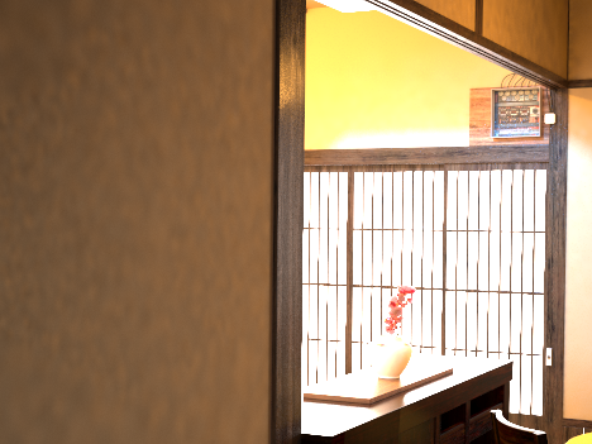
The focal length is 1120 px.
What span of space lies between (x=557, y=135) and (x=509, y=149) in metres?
0.30

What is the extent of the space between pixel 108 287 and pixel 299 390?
108 cm

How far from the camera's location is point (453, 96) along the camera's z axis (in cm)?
723

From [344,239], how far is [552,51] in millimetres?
3609

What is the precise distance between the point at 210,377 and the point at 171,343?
0.77 ft

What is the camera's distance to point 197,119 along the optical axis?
2934 mm

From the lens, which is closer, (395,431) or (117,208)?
(117,208)

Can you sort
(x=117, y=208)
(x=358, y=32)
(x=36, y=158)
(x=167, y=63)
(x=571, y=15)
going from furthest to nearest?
(x=358, y=32)
(x=571, y=15)
(x=167, y=63)
(x=117, y=208)
(x=36, y=158)

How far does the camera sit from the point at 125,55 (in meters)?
2.62

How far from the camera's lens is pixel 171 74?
281cm

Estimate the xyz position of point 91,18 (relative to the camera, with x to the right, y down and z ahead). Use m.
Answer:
(-0.46, -0.46, 2.50)

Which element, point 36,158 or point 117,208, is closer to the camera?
point 36,158

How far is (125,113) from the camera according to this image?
2.63 m

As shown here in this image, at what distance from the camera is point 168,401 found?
2.81 metres

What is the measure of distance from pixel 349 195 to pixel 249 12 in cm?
444

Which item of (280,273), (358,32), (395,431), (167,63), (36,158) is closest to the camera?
(36,158)

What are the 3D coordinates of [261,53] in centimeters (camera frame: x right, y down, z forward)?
(-10, -49, 326)

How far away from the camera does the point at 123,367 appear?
2628mm

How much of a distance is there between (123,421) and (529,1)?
163 inches

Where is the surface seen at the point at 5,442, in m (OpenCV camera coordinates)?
(-0.59, 0.45, 2.24)

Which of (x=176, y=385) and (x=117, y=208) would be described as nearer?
(x=117, y=208)

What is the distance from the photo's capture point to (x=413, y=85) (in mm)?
7343

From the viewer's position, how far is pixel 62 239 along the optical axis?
7.91 feet
